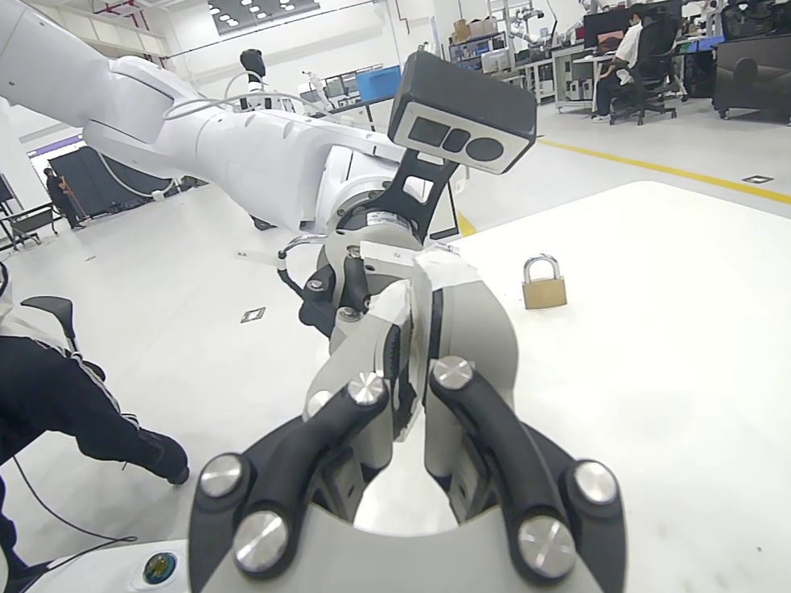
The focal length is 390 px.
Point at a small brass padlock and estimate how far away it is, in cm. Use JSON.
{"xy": [537, 292], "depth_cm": 42.2}
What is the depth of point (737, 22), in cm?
309.6
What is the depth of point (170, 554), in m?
0.56
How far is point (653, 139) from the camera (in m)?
3.36
